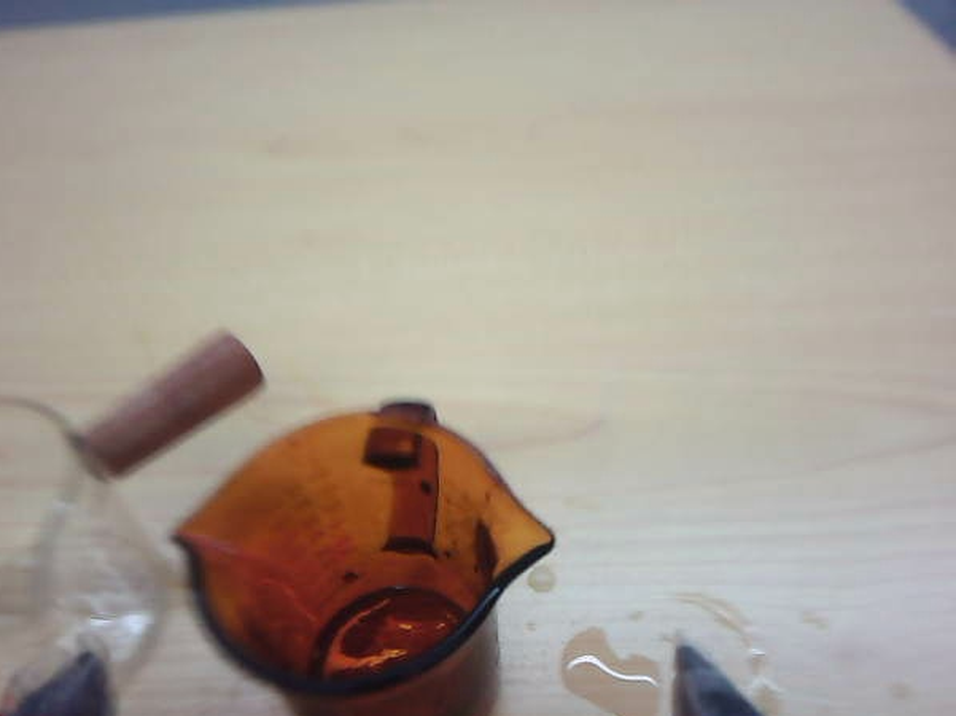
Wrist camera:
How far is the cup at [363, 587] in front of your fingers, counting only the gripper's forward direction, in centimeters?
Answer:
About 6.5 cm.
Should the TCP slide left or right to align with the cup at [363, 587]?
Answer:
Left.
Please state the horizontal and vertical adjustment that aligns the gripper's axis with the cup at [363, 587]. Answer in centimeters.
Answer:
1.6 cm left; 5.8 cm down.
